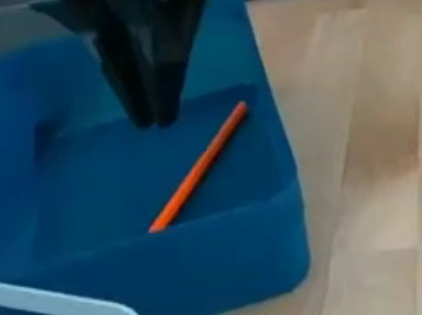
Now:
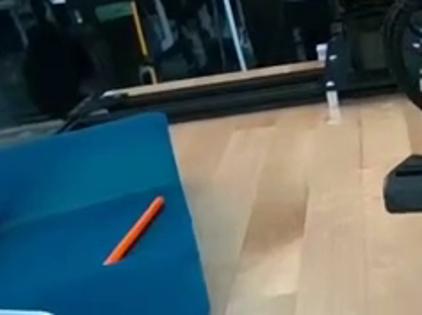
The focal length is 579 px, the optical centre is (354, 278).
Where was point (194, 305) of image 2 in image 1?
[292, 261]
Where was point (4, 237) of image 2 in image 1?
[62, 147]
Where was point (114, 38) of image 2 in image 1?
out of view
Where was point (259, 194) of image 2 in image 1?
[357, 104]
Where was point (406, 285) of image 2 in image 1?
out of view
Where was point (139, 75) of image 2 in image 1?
out of view
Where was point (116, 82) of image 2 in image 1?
out of view
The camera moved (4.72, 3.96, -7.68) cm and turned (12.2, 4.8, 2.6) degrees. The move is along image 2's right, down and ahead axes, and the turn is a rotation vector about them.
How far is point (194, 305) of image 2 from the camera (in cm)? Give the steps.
Same point in image 1: (292, 261)
Lens distortion: small
With the camera's turn undone = (292, 261) rotated by (-12.2, -4.8, -2.6) degrees = (243, 390)
Shift in y = 390 - 305 = 85 px
Pixels from centre = 390 - 278 = 112 px
Depth = (focal length * move down - pixels from centre * move ahead) / shift = (579 * 3.96 - 112 * (-7.68)) / 85 = (2292.84 - (-860.16)) / 85 = 3153 / 85 = 37.1 cm
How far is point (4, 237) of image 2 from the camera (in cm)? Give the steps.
Same point in image 1: (62, 147)
Lens distortion: small
With the camera's turn undone = (62, 147) rotated by (-12.2, -4.8, -2.6) degrees = (3, 284)
Shift in y = 284 - 237 = 47 px
Pixels from centre = 284 - 278 = 6 px
Depth = (focal length * move down - pixels from centre * move ahead) / shift = (579 * 3.96 - 6 * (-7.68)) / 47 = (2292.84 - (-46.08)) / 47 = 2338.92 / 47 = 49.8 cm
